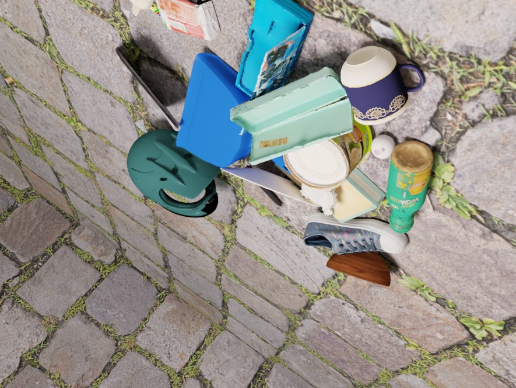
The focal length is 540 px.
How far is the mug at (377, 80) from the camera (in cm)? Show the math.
Opposite edges: (340, 80), (425, 80)
Physical size ≈ 12.2 cm
Apparent size = 425 - 340 = 85 px
Depth = focal length * physical size / apparent size = 540 * 12.2 / 85 = 77.5 cm
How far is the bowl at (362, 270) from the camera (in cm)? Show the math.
Opposite edges: (327, 261), (390, 281)
Physical size ≈ 14.8 cm
Apparent size = sqrt((390 - 327)^2 + (281 - 261)^2) = 66 px
Depth = focal length * physical size / apparent size = 540 * 14.8 / 66 = 121.1 cm
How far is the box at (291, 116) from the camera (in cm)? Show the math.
Opposite edges: (234, 122), (338, 76)
Physical size ≈ 17.8 cm
Apparent size = sqrt((338 - 234)^2 + (122 - 76)^2) = 114 px
Depth = focal length * physical size / apparent size = 540 * 17.8 / 114 = 84.3 cm
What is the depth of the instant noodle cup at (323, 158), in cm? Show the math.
Opposite edges: (285, 172), (371, 132)
Physical size ≈ 16.3 cm
Apparent size = sqrt((371 - 285)^2 + (172 - 132)^2) = 95 px
Depth = focal length * physical size / apparent size = 540 * 16.3 / 95 = 92.7 cm
